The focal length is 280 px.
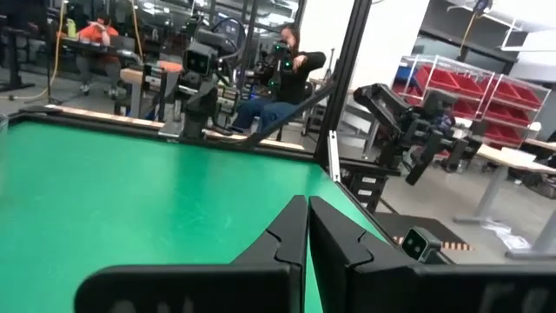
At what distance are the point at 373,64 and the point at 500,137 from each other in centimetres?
245.6

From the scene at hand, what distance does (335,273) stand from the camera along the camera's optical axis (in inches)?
2.74

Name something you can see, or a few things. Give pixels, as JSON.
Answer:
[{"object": "seated person", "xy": [295, 65]}]

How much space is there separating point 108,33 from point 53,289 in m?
4.096

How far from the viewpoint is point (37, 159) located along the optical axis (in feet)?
1.542

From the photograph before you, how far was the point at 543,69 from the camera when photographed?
4593mm

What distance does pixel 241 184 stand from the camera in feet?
1.839

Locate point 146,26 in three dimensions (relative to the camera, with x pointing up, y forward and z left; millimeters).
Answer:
(1903, 4004, 1931)

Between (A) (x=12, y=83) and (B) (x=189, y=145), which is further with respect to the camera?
(A) (x=12, y=83)

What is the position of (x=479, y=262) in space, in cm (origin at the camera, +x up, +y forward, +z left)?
(-88.2, 239.0, -170.0)

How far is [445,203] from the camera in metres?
3.489

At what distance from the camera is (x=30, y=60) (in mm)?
3639

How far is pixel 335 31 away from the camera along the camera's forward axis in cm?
432.2

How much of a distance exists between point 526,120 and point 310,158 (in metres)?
5.481

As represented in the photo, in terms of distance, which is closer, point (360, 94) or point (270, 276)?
point (270, 276)

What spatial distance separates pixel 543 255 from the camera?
8.953 ft

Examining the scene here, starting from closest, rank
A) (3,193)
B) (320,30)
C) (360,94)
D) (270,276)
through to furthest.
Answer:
(270,276), (3,193), (360,94), (320,30)

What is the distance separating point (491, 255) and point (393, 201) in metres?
0.989
